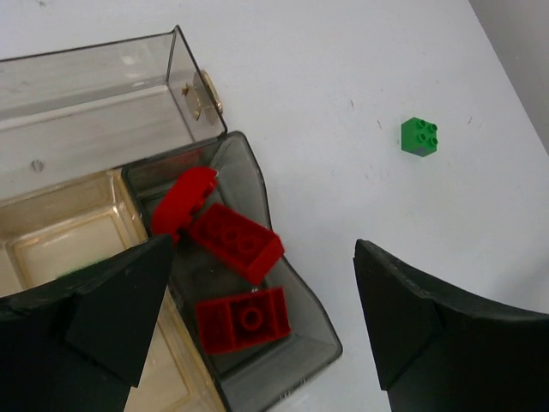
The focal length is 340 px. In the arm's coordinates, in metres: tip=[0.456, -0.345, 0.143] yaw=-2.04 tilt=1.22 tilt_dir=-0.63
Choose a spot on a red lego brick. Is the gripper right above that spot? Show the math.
Red lego brick: at (244, 245)
Where the gripper would land: (205, 274)
Error right in the image ~ 0.016 m
Error up in the image ~ 0.015 m
Image right, in the arm's axes = (cos(yaw), sin(yaw)) = (cos(-2.04), sin(-2.04)) = (-0.452, -0.892)
Image up, in the arm's axes = (-sin(yaw), cos(yaw)) = (0.892, -0.452)
Move = error right * image right + error up * image up = 0.016 * (-0.452, -0.892) + 0.015 * (0.892, -0.452) = (0.006, -0.021) m
New position = tip + move = (0.456, -0.345) + (0.006, -0.021) = (0.462, -0.366) m
Distance to move = sqrt(0.006**2 + (-0.021)**2) = 0.022 m
Lined up (within 0.02 m)? 0.022 >= 0.02, so no
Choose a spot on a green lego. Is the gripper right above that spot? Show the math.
Green lego: at (418, 137)
Where the gripper would land: (205, 274)
Error right in the image ~ 0.205 m
Error up in the image ~ 0.146 m
Image right, in the arm's axes = (cos(yaw), sin(yaw)) = (cos(-2.04), sin(-2.04)) = (-0.452, -0.892)
Image up, in the arm's axes = (-sin(yaw), cos(yaw)) = (0.892, -0.452)
Move = error right * image right + error up * image up = 0.205 * (-0.452, -0.892) + 0.146 * (0.892, -0.452) = (0.038, -0.249) m
New position = tip + move = (0.456, -0.345) + (0.038, -0.249) = (0.494, -0.594) m
Distance to move = sqrt(0.038**2 + (-0.249)**2) = 0.252 m
Lined up (within 0.02 m)? 0.252 >= 0.02, so no
